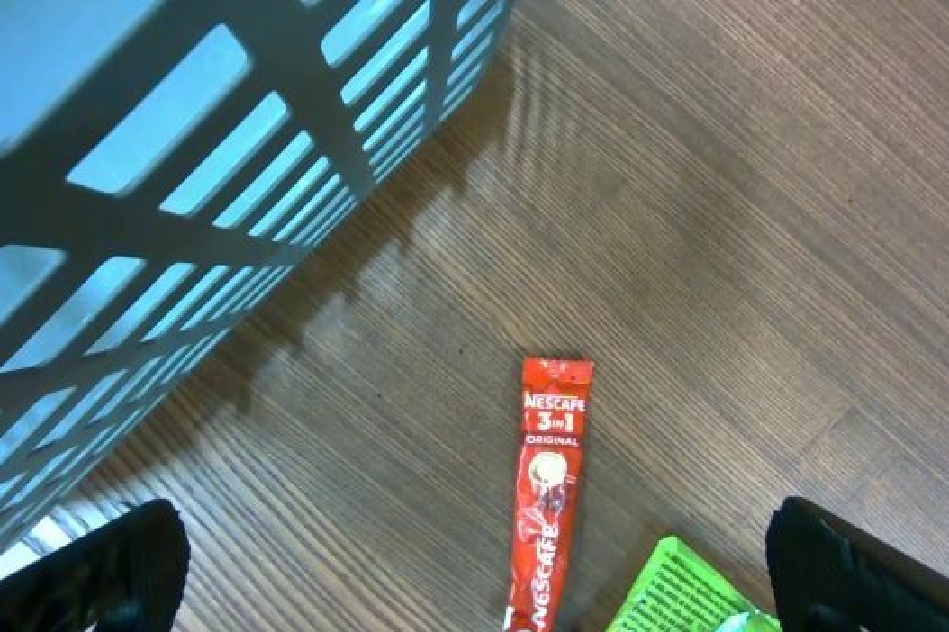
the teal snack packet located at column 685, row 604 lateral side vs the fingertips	right
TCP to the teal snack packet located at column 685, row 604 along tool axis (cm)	12.4
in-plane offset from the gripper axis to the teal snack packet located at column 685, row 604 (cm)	right 10.0; down 17.4
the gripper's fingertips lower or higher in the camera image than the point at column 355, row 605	higher
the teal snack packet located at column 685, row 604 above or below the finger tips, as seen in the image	below
